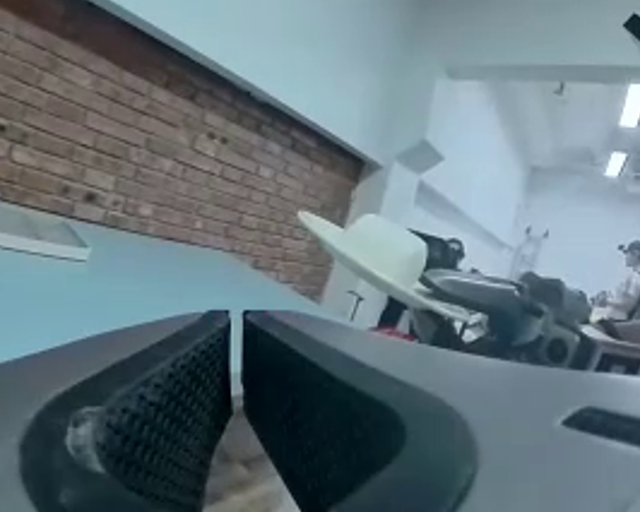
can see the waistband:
NO.
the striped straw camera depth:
Not in view.
farthest of the surface at (157, 152) and the white hat:
The surface at (157, 152).
the surface at (424, 20) depth (from camera):
207 cm.
